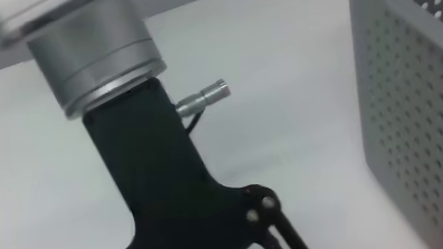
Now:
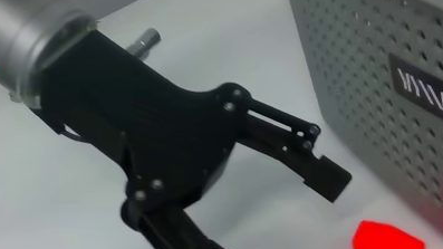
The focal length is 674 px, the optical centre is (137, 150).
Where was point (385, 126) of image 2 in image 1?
[440, 196]
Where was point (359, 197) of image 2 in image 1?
out of view
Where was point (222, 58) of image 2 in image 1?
[265, 82]
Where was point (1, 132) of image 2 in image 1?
[34, 126]
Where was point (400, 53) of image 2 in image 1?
out of view
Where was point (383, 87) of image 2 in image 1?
out of view
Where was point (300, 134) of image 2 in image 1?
moved
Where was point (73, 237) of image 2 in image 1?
out of view
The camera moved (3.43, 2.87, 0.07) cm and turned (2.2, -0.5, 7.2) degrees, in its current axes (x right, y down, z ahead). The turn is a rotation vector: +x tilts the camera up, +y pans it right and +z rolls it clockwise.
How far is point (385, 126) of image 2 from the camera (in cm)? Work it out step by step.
Same point in image 1: (440, 196)
Lens distortion: small
Corrected for the turn = (440, 196) rotated by (-2.2, 0.5, -7.2) degrees = (453, 183)
Parallax in x = 453 − 385 = 68 px
Pixels from centre = 453 − 137 = 316 px
Depth = (focal length × move right − pixels from centre × move ahead) / parallax = (674 × 3.43 − 316 × 0.07) / 68 = (2311.82 − 22.12) / 68 = 2289.7 / 68 = 33.7 cm
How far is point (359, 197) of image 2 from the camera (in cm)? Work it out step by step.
Same point in image 1: out of view, so can't triangulate
Depth ≈ 39.9 cm
